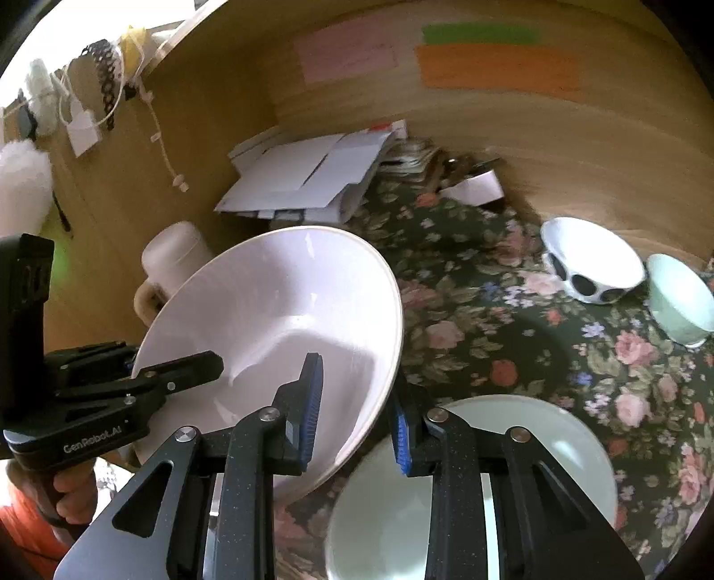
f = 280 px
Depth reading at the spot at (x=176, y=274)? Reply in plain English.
Seen from the camera, the spot at (x=176, y=274) lies at a depth of 0.256 m.
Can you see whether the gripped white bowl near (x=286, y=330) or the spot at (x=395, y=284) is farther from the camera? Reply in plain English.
In this photo, of the gripped white bowl near (x=286, y=330) and the spot at (x=395, y=284), the more distant one is the gripped white bowl near (x=286, y=330).
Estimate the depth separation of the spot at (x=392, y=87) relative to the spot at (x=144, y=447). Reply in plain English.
Compared with the spot at (x=144, y=447), the spot at (x=392, y=87) is farther from the lens by 0.195 m.
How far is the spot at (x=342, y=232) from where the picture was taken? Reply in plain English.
The estimated depth of the spot at (x=342, y=232) from the camera is 0.143 m.
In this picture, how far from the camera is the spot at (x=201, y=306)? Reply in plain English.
From the viewpoint of this photo, the spot at (x=201, y=306) is 0.167 m away.
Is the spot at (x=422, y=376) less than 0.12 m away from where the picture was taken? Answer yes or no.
no
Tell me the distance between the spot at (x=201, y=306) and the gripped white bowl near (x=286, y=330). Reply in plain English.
The estimated distance from the gripped white bowl near (x=286, y=330) to the spot at (x=201, y=306) is 0.062 m.
